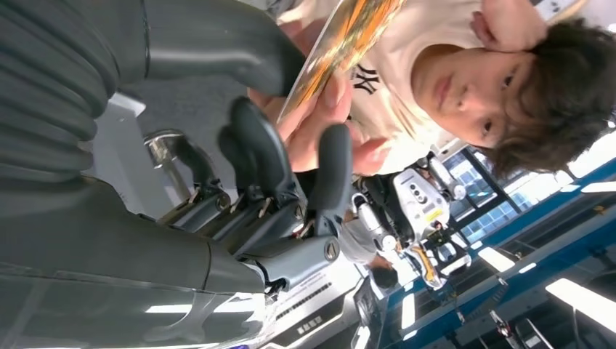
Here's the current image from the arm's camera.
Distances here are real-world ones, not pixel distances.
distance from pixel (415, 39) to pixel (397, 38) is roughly 0.1 feet
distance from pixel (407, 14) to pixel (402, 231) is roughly 4.8 feet
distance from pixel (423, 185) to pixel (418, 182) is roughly 0.1 feet
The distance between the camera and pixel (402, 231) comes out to 6.1 feet.
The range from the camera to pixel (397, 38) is 1.9 feet.
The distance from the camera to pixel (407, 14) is 1.9 feet.
